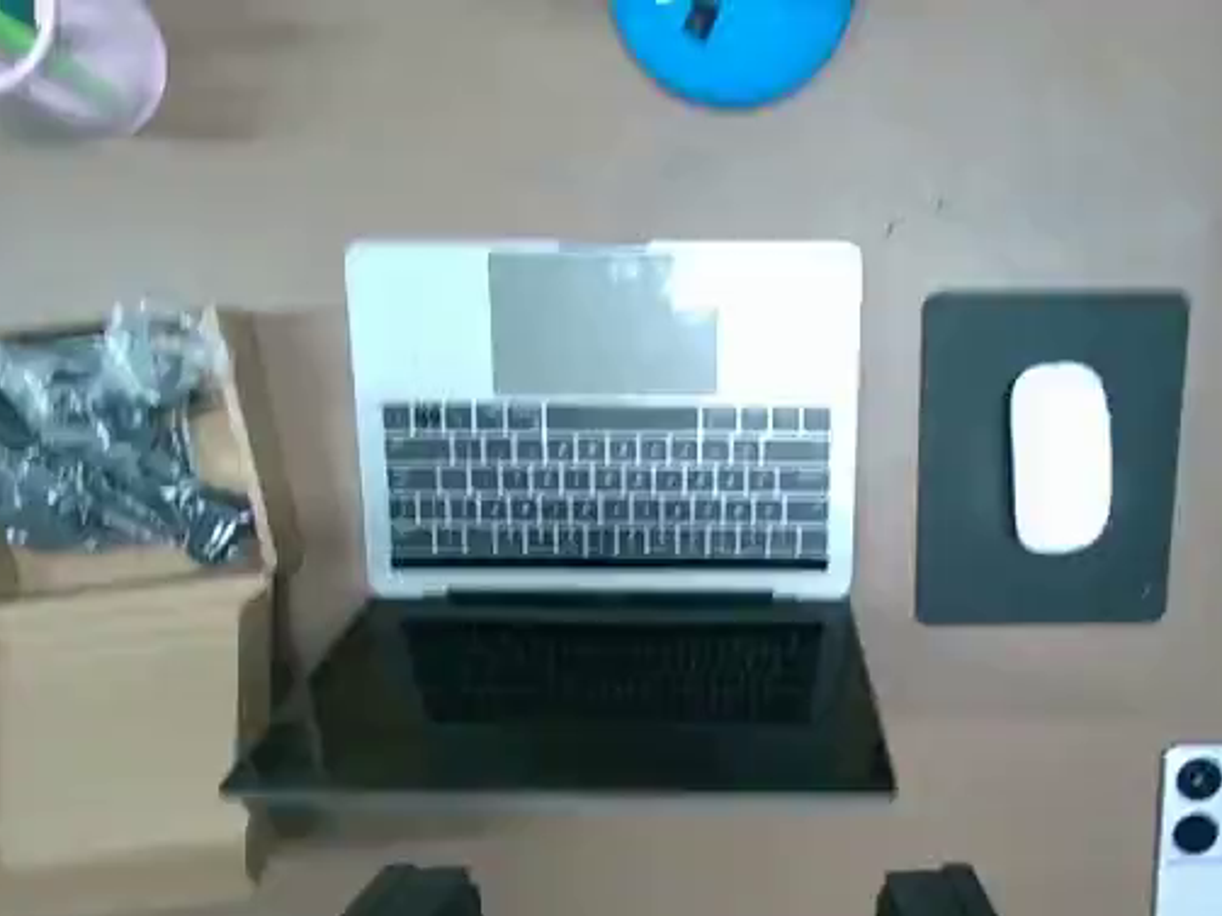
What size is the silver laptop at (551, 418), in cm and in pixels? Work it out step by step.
Physical size ≈ 30.5 cm
Edge pixels: (357, 418), (855, 420)
Size in the image = √((855 − 357)² + (420 − 418)²) = 498 px
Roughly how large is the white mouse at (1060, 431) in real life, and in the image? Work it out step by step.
Physical size ≈ 11.5 cm
Edge pixels: (1058, 362), (1065, 552)
Size in the image = √((1065 − 1058)² + (552 − 362)²) = 190 px
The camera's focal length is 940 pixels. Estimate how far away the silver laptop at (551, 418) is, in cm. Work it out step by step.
Distance from the camera = focal length × physical size ÷ size in the image = 940 × 30.5 ÷ 498 = 57.6 cm
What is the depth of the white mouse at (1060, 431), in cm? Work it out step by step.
Distance from the camera = focal length × physical size ÷ size in the image = 940 × 11.5 ÷ 190 = 56.9 cm
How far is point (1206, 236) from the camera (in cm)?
55.8
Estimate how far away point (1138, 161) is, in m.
0.55
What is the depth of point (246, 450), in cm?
54.2
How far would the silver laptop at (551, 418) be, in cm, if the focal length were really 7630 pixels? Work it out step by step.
Distance from the camera = focal length × physical size ÷ size in the image = 7630 × 30.5 ÷ 498 = 467.3 cm
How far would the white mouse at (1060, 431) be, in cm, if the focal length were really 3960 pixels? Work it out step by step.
Distance from the camera = focal length × physical size ÷ size in the image = 3960 × 11.5 ÷ 190 = 239.7 cm
